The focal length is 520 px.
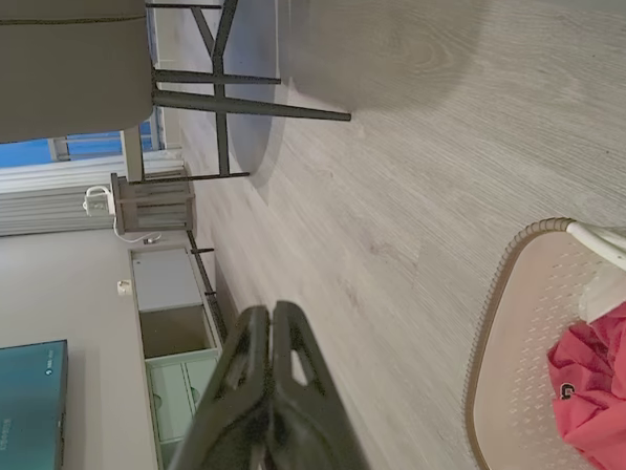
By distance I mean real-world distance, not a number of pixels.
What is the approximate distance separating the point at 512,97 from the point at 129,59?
0.637 meters

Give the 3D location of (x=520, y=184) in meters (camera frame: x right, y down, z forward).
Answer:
(0.252, -0.063, 0.652)

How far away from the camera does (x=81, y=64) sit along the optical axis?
0.846 m

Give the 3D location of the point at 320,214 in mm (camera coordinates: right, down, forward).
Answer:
(16, -52, 1297)

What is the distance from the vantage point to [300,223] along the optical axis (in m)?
1.462

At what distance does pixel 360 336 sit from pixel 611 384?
2.275 feet

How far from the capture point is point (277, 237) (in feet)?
5.501

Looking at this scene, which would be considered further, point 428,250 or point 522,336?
point 428,250

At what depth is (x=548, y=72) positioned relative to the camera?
0.593 metres

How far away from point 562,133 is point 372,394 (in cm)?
72.3

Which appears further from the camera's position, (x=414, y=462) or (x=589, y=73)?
(x=414, y=462)

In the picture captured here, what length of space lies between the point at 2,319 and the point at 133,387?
98.1 cm

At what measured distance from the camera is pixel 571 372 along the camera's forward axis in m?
0.515

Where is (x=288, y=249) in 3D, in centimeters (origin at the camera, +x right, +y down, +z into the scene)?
(-7.7, 4.3, 158.1)

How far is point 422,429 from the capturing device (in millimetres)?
950

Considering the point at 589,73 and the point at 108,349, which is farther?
the point at 108,349

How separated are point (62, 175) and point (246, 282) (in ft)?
6.396

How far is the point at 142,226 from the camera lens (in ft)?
10.667

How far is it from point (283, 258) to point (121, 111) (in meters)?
0.810

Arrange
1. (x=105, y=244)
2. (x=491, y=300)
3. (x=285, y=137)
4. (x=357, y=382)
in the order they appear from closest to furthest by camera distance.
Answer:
1. (x=491, y=300)
2. (x=357, y=382)
3. (x=285, y=137)
4. (x=105, y=244)

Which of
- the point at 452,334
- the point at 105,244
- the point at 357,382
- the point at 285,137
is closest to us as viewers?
the point at 452,334

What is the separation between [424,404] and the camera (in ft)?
3.061

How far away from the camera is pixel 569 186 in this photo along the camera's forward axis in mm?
586
